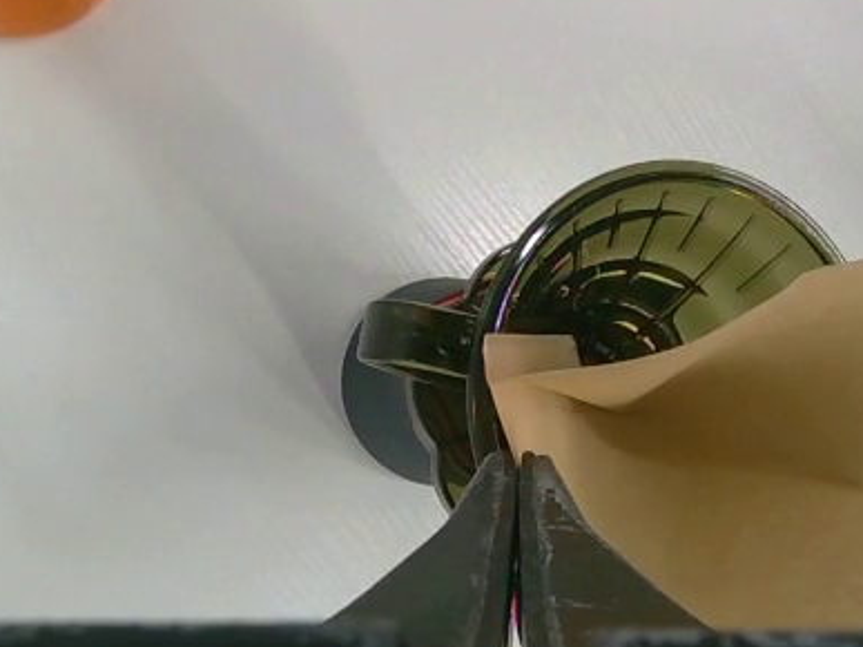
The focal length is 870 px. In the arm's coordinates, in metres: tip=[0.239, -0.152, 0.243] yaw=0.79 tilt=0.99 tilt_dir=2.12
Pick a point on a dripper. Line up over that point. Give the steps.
Dripper: pixel (665, 259)
Spot straight below the gripper: (337, 441)
Error right in the picture ≈ 0.060 m
Error up in the picture ≈ 0.049 m
Picture right, in the arm's axes = (cos(yaw), sin(yaw)) = (cos(0.79), sin(0.79)) = (0.704, 0.710)
Picture up, in the arm's axes = (-sin(yaw), cos(yaw)) = (-0.710, 0.704)
Move = error right × picture right + error up × picture up = 0.060 × (0.704, 0.710) + 0.049 × (-0.710, 0.704) = (0.007, 0.077) m
New position = tip + move = (0.239, -0.152) + (0.007, 0.077) = (0.246, -0.075) m
Distance to move = √(0.007² + 0.077²) = 0.077 m
Lined up to begin with (within 0.02 m)? 0.077 ≥ 0.02, so no
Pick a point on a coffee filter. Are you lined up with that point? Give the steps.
Coffee filter: pixel (788, 451)
Spot straight below the gripper: (337, 441)
Error right in the picture ≈ 0.071 m
Error up in the picture ≈ 0.000 m
Picture right, in the arm's axes = (cos(yaw), sin(yaw)) = (cos(0.79), sin(0.79)) = (0.704, 0.710)
Picture up, in the arm's axes = (-sin(yaw), cos(yaw)) = (-0.710, 0.704)
Move = error right × picture right + error up × picture up = 0.071 × (0.704, 0.710) + 0.000 × (-0.710, 0.704) = (0.050, 0.050) m
New position = tip + move = (0.239, -0.152) + (0.050, 0.050) = (0.289, -0.102) m
Distance to move = √(0.050² + 0.050²) = 0.071 m
Lined up (within 0.02 m)? 0.071 ≥ 0.02, so no
